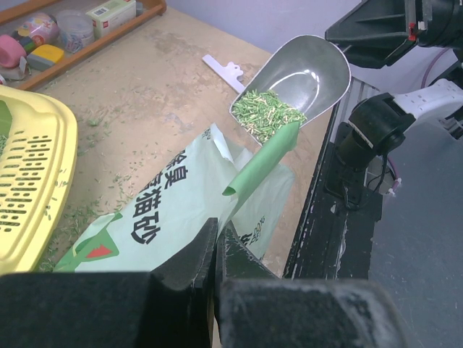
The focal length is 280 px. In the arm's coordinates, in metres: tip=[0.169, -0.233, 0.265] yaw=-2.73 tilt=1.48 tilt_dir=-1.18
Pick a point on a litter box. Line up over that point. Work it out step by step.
Litter box: at (37, 159)
Where the gripper would land: (219, 223)
Offset right in the image ≈ -0.184 m
Offset up in the image ≈ 0.136 m
Image right, in the arm's axes = (cos(yaw), sin(yaw)) = (cos(-2.73), sin(-2.73)) = (-0.916, -0.400)
Image up, in the arm's axes = (-sin(yaw), cos(yaw)) = (0.400, -0.916)
Move = offset right × image right + offset up × image up = -0.184 × (-0.916, -0.400) + 0.136 × (0.400, -0.916) = (0.223, -0.051) m
Target = tip + move = (0.169, -0.233) + (0.223, -0.051) = (0.392, -0.284) m
Length of the move = √(0.223² + (-0.051)²) = 0.229 m
Already lined up (within 0.02 m)? 0.229 ≥ 0.02, so no
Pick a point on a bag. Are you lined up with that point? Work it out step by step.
Bag: at (135, 238)
Where the gripper would land: (219, 223)
Offset right in the image ≈ -0.052 m
Offset up in the image ≈ 0.025 m (as if seen from straight overhead; perspective puts the point's pixel below the landing spot)
Image right, in the arm's axes = (cos(yaw), sin(yaw)) = (cos(-2.73), sin(-2.73)) = (-0.916, -0.400)
Image up, in the arm's axes = (-sin(yaw), cos(yaw)) = (0.400, -0.916)
Move = offset right × image right + offset up × image up = -0.052 × (-0.916, -0.400) + 0.025 × (0.400, -0.916) = (0.058, -0.002) m
Target = tip + move = (0.169, -0.233) + (0.058, -0.002) = (0.227, -0.235) m
Length of the move = √(0.058² + (-0.002)²) = 0.058 m
Lined up (within 0.02 m)? 0.058 ≥ 0.02, so no
